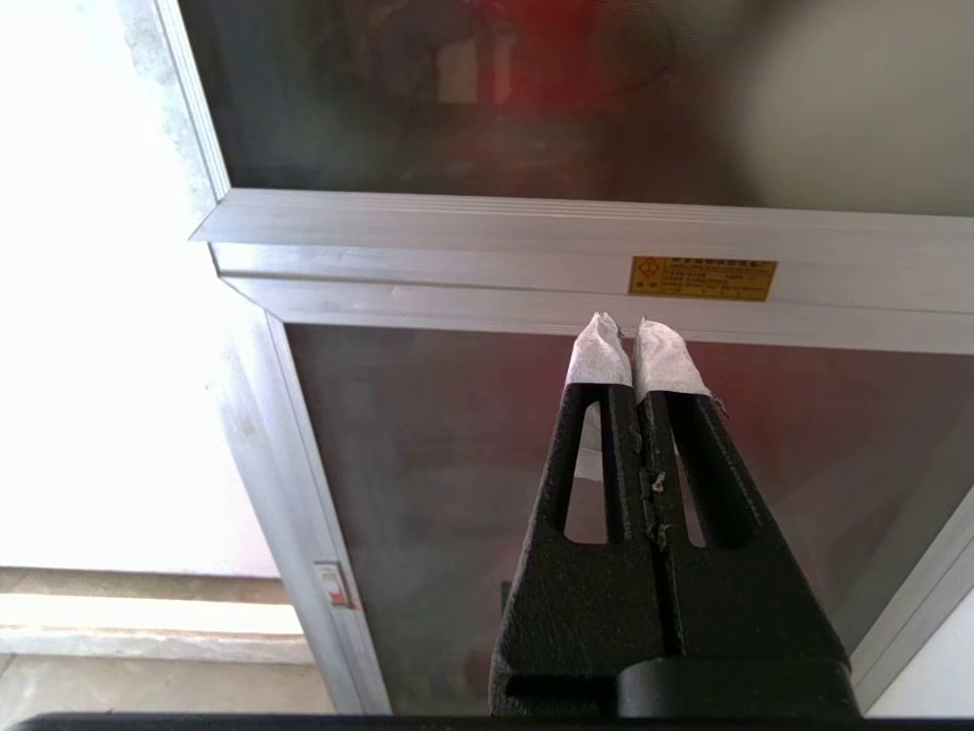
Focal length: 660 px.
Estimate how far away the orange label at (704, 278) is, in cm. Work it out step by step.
Actual size ≈ 8.6 cm
Edge pixels: (630, 276), (771, 281)
Size in pixels = sqrt((771 - 630)^2 + (281 - 276)^2) = 141 px
Depth = focal length * actual size / size in pixels = 660 * 8.6 / 141 = 40.3 cm
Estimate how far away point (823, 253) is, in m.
0.385
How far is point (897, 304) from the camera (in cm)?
40.5
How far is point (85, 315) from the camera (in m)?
0.666
